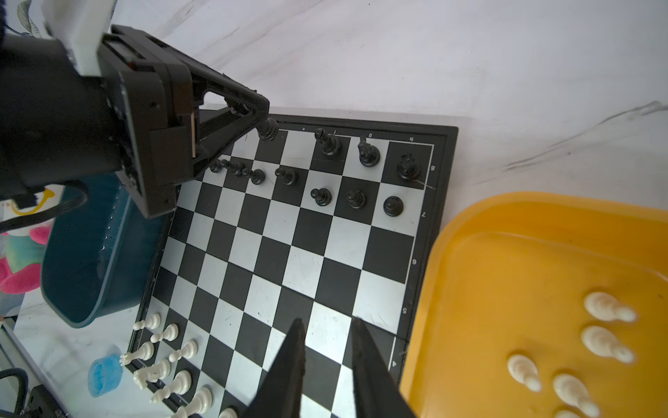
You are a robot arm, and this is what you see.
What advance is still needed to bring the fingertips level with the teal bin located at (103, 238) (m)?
0.247
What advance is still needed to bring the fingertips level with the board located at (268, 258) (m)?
0.121
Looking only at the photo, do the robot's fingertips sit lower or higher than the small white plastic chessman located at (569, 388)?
higher
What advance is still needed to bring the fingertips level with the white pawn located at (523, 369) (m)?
0.026
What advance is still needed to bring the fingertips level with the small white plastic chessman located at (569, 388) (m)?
0.016
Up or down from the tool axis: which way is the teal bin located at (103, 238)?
down
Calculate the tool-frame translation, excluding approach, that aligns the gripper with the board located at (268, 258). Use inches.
left: 2.2 / down: 2.7
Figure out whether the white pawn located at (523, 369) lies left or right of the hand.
right
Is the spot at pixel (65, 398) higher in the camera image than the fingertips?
no
